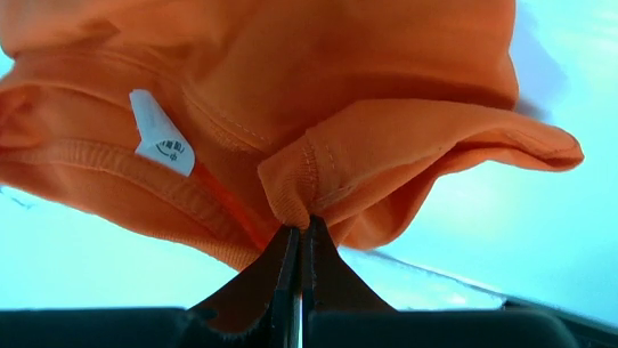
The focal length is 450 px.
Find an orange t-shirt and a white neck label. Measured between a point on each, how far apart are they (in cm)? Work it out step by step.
Orange t-shirt: at (310, 39), depth ≈ 17.2 cm
White neck label: at (163, 146), depth ≈ 20.3 cm
Gap across the image ≈ 7.8 cm
Depth gap = 20.3 - 17.2 = 3.1 cm
Total distance = √(gap across the image² + depth gap²) = √(7.8² + 3.1²) = 8.4 cm
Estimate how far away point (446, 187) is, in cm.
24.9
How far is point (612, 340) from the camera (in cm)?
30.8
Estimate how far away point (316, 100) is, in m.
0.182
